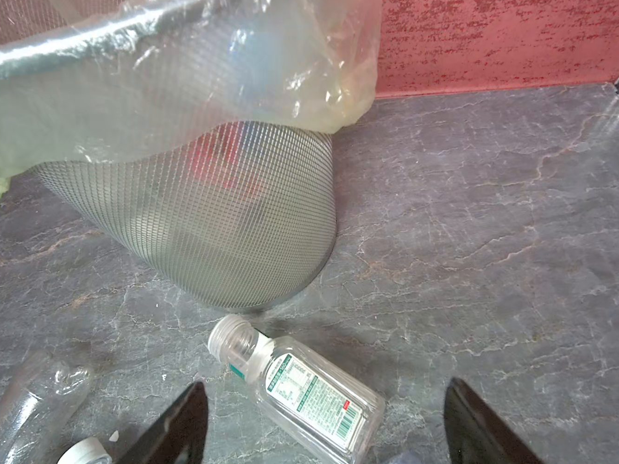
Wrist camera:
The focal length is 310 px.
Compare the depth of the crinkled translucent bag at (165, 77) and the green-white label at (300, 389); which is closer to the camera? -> The crinkled translucent bag
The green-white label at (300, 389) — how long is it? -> 8.0 centimetres
